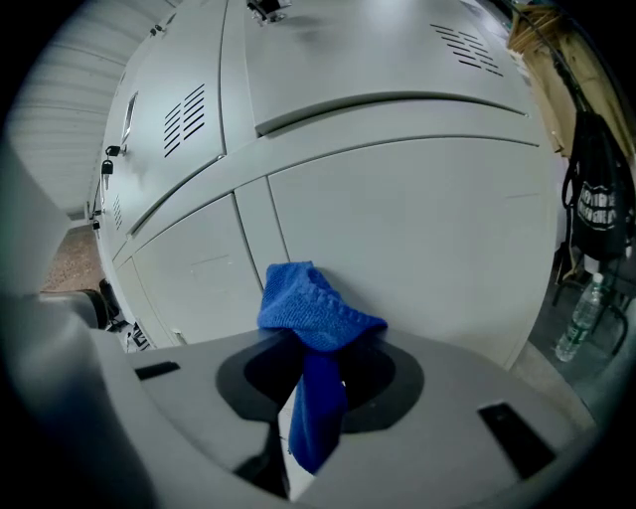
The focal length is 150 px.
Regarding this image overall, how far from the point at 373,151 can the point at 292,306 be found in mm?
108

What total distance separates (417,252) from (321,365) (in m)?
0.10

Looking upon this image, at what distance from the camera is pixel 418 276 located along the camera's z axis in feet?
0.31

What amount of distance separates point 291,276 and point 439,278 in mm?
109

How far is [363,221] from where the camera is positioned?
0.09 metres

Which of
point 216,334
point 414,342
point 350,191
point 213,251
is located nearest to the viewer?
point 414,342

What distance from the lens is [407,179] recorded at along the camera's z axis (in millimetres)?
81

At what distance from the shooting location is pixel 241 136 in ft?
0.29

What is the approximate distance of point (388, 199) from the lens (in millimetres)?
86

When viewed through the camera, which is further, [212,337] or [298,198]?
[212,337]

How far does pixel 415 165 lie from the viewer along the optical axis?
3.07 inches

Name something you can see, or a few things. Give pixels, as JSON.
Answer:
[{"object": "cloth", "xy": [312, 304]}]

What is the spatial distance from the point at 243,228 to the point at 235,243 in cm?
1.6

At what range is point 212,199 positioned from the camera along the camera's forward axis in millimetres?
105

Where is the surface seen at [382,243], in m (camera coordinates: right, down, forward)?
(0.040, -0.005, 0.094)

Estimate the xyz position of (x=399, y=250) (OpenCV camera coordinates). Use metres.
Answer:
(0.052, -0.001, 0.093)

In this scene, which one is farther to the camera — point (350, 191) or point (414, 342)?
point (350, 191)

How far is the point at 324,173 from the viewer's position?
8.9 centimetres
